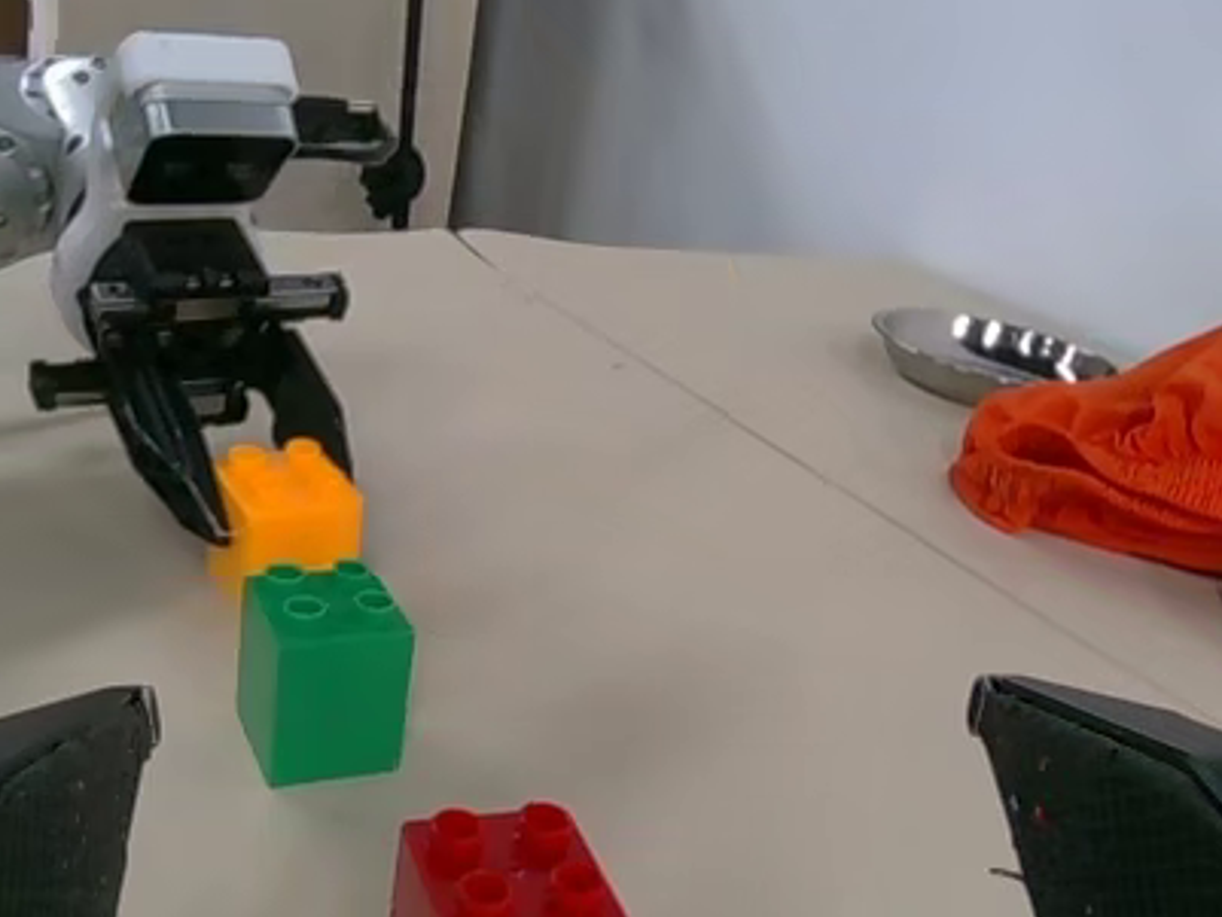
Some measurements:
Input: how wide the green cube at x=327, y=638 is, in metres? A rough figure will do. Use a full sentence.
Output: The breadth of the green cube at x=327, y=638 is about 0.04 m.
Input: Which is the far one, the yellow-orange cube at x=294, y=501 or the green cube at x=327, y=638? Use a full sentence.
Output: Between the yellow-orange cube at x=294, y=501 and the green cube at x=327, y=638, the object deeper in the scene is the yellow-orange cube.
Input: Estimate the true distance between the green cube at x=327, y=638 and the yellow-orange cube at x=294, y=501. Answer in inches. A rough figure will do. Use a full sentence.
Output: In the real scene, the green cube at x=327, y=638 and the yellow-orange cube at x=294, y=501 are separated by 3 in, point to point.
